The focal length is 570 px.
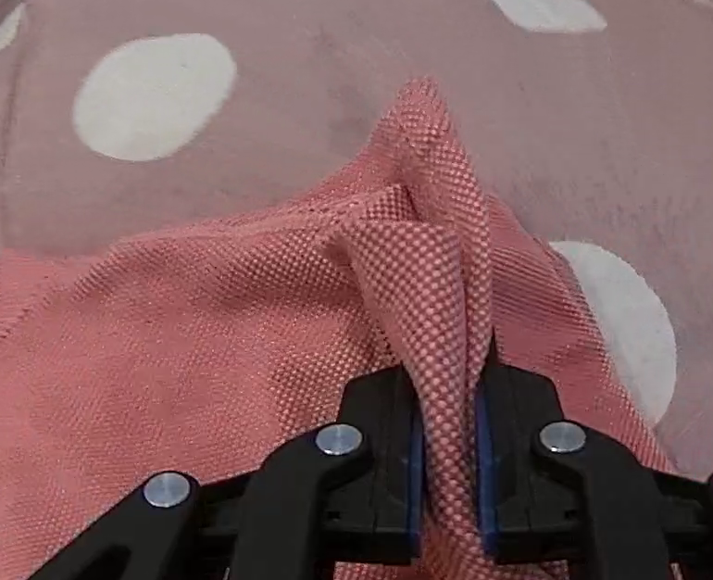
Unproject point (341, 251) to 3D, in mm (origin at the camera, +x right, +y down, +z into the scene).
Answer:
(-4, -9, 138)

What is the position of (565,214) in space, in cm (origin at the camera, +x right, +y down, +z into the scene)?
(7.0, -2.4, 17.9)

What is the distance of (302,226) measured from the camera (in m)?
0.143

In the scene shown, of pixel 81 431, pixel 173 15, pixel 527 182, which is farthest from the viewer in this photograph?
pixel 173 15

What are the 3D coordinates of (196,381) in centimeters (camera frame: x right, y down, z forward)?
(-4.0, 2.4, 13.7)

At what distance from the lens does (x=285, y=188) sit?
6.78 inches

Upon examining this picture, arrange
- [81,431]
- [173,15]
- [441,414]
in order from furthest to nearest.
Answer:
[173,15], [81,431], [441,414]

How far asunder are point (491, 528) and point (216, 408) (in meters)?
0.081

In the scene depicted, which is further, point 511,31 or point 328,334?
point 511,31

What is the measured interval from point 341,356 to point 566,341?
0.057 meters

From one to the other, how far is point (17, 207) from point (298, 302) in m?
0.110

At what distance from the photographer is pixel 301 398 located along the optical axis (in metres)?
0.133

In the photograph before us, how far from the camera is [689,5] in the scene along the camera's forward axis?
0.867ft

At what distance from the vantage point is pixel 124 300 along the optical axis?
0.475 feet

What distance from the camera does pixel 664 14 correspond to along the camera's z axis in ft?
0.830

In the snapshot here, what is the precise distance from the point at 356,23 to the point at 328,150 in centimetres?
7.5

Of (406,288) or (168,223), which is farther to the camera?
(168,223)

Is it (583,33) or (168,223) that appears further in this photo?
(583,33)

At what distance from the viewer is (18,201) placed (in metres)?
0.171

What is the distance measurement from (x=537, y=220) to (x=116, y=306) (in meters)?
0.132

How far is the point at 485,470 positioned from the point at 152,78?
0.187m

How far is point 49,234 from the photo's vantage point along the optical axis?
16.7 centimetres

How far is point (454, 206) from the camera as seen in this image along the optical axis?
11.5 cm
